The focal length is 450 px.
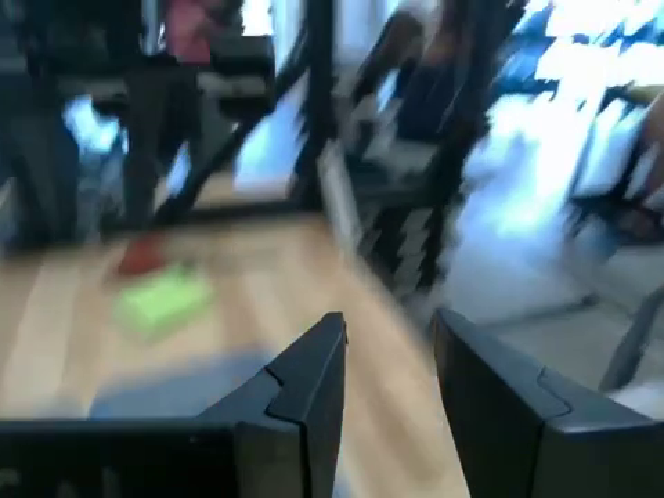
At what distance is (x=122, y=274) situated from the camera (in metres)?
0.541

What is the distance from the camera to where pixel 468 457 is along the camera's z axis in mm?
83

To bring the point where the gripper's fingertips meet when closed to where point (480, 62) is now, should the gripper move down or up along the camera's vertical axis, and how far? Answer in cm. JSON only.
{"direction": "up", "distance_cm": 32.2}

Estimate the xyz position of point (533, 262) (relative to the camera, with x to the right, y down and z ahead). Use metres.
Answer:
(1.070, 0.070, 2.338)

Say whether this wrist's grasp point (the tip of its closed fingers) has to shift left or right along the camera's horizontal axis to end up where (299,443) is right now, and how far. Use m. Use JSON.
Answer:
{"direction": "left", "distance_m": 0.018}

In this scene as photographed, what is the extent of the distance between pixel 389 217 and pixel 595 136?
8.168ft

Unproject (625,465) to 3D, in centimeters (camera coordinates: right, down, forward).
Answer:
(2.8, 2.1, 4.2)

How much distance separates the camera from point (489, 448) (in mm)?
74

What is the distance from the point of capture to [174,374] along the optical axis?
39.3 centimetres

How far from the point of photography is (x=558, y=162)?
3526mm

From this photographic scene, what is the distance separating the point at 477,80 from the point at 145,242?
0.571 meters

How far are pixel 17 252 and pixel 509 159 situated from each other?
374.3 cm

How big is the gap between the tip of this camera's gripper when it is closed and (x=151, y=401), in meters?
0.313

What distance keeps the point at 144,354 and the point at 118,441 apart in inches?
16.98

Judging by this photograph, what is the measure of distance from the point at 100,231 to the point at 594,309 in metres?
2.051

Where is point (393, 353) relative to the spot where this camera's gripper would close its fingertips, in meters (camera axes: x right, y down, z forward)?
(0.047, 0.084, 0.334)

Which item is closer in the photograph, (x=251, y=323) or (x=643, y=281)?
(x=251, y=323)

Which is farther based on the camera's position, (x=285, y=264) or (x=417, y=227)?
(x=417, y=227)

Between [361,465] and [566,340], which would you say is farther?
[566,340]

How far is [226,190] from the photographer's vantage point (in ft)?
2.368

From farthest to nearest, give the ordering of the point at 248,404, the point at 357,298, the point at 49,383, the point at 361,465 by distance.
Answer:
the point at 357,298
the point at 49,383
the point at 361,465
the point at 248,404

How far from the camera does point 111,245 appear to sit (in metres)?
0.608

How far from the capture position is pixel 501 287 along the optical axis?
211.6 cm

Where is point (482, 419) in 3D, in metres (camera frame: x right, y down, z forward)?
(0.026, 0.030, 0.076)

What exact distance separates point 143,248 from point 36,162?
0.154m

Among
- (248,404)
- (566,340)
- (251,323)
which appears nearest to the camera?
(248,404)

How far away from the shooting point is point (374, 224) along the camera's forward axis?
2.467 feet
